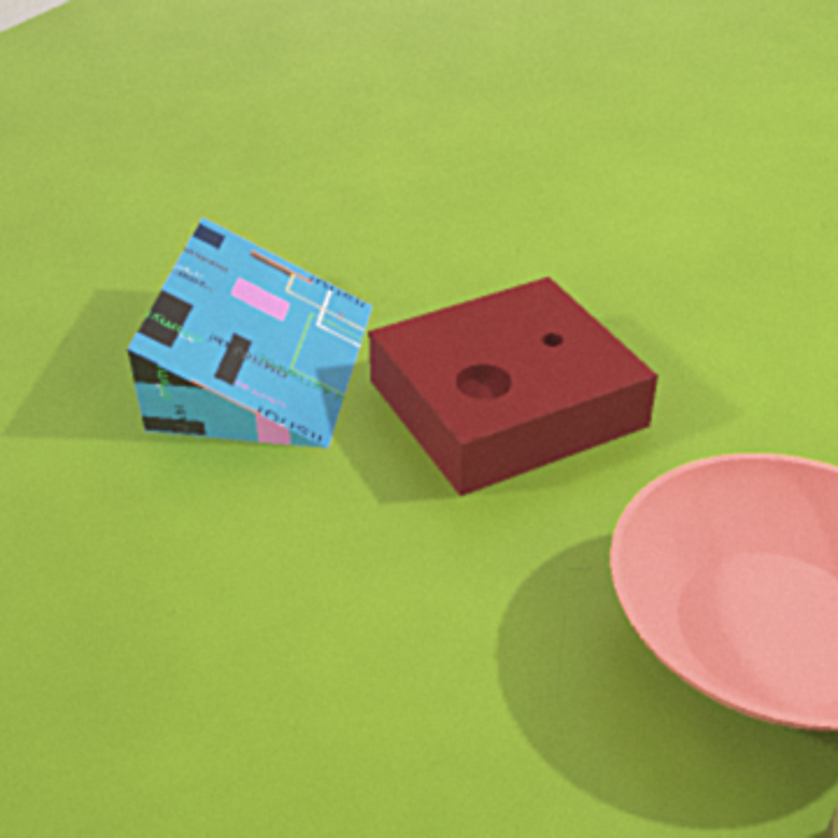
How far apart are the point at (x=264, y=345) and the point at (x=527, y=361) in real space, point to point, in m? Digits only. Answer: 0.085
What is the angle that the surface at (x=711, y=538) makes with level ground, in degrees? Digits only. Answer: 41
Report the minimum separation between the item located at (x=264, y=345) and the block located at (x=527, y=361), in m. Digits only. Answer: 0.007
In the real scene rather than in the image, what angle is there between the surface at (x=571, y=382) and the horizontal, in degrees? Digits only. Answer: 0
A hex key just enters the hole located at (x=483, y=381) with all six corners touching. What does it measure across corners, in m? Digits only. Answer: 0.017
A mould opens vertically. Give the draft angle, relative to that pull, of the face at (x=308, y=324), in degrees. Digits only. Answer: 62
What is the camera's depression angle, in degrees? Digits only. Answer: 40
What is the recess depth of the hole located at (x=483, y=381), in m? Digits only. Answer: 0.005
